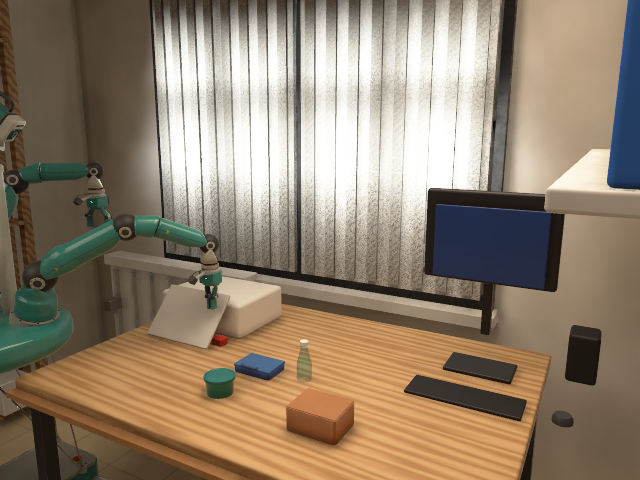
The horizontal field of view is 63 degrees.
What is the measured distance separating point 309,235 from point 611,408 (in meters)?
1.470

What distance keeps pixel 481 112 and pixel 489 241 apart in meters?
0.648

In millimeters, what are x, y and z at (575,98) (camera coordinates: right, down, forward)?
(959, -531, 1966)

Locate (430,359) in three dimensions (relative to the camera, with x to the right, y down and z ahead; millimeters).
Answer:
(387, 419, 1837)

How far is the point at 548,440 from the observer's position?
2.245m

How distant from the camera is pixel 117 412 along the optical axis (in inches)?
58.50

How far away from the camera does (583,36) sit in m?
1.918

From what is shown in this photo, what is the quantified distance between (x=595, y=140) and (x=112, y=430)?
1.910 metres

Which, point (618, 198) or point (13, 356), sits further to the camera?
point (13, 356)

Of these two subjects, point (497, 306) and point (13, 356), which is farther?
point (497, 306)

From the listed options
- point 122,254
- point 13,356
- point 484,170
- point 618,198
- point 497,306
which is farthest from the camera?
point 122,254

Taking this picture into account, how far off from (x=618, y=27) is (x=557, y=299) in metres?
1.035

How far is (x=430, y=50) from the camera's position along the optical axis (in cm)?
210.2

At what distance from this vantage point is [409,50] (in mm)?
2157

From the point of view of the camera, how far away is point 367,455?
1294 mm

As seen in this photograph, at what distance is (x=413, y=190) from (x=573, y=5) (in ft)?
2.946

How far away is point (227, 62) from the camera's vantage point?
2.581 m

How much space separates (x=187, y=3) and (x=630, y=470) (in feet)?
9.524

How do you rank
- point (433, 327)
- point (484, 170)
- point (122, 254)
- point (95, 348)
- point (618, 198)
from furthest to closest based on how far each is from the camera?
point (122, 254) → point (433, 327) → point (484, 170) → point (95, 348) → point (618, 198)

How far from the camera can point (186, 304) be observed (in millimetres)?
2042

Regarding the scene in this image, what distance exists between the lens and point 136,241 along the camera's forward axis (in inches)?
128.10

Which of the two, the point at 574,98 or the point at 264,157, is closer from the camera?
the point at 574,98

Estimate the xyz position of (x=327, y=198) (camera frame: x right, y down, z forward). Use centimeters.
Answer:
(3.5, -19.4, 244.9)
